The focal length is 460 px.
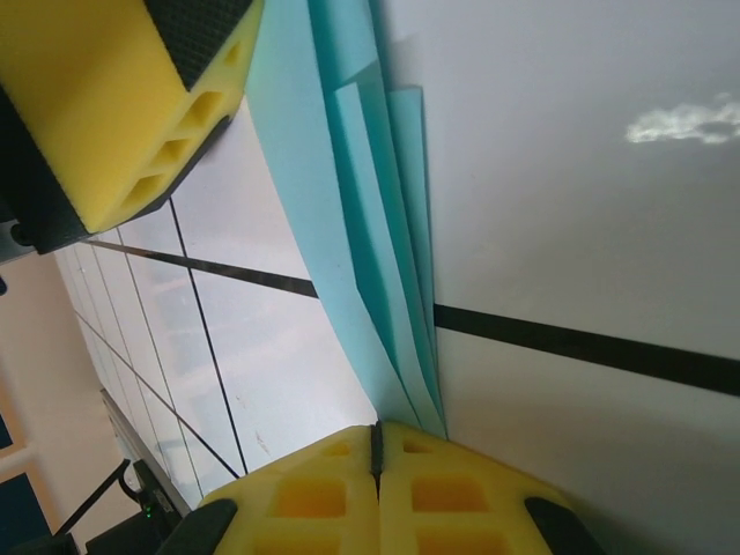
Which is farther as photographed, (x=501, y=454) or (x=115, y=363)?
(x=115, y=363)

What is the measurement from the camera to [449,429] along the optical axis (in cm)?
8.1

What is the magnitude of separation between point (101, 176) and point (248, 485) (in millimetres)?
67

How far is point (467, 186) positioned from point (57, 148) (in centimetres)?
8.2

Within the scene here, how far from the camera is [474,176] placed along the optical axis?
61 mm

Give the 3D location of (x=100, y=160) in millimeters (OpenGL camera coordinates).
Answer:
(-53, 24, -89)

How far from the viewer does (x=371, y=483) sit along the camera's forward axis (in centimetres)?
6.7

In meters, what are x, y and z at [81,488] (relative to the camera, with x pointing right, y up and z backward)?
(-0.410, -0.293, -0.643)

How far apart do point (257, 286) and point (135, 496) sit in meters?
0.454

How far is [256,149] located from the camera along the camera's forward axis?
103mm

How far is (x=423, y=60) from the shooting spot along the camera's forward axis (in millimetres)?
61

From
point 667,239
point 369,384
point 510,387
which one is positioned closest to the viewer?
point 667,239

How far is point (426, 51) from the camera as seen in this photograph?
0.061 m

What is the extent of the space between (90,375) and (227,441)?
0.539m

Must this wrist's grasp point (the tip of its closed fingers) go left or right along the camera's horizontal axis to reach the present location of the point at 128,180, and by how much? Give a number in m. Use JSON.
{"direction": "left", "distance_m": 0.050}

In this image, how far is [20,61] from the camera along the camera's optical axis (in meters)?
0.084

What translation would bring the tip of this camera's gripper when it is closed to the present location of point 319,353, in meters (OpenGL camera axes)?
(-0.014, 0.017, -0.016)

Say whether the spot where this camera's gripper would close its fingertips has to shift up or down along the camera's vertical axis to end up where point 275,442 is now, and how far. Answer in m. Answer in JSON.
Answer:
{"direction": "down", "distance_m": 0.019}

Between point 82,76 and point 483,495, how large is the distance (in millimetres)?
99

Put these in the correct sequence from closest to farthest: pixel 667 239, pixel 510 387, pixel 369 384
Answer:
1. pixel 667 239
2. pixel 510 387
3. pixel 369 384

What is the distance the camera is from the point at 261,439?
16.1 cm

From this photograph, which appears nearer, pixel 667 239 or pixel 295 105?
pixel 667 239

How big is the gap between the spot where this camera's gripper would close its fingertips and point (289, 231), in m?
0.051

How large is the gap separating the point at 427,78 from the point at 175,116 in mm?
49

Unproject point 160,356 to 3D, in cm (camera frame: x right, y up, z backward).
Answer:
(-11.6, -4.1, -25.2)

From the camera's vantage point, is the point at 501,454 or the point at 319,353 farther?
the point at 319,353

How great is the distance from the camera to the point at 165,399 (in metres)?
0.279
